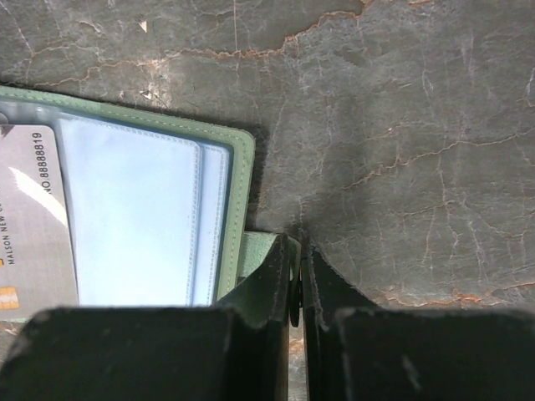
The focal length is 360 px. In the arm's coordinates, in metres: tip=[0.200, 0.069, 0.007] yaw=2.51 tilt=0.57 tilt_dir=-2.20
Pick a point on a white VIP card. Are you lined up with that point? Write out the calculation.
White VIP card: at (11, 262)
Going straight down, the gripper lands at: (297, 238)
Offset right in the image ≈ -0.117 m
Offset up in the image ≈ -0.008 m
Image right, in the arm's axes = (cos(yaw), sin(yaw)) = (cos(2.51), sin(2.51)) = (-0.807, 0.590)
Image up, in the arm's axes = (-sin(yaw), cos(yaw)) = (-0.590, -0.807)
Move = offset right × image right + offset up × image up = -0.117 × (-0.807, 0.590) + (-0.008) × (-0.590, -0.807) = (0.099, -0.063) m
Target = tip + move = (0.200, 0.069) + (0.099, -0.063) = (0.299, 0.006) m
Length of the move = √(0.099² + (-0.063)²) = 0.117 m
Lined up (within 0.02 m)? 0.117 ≥ 0.02, so no
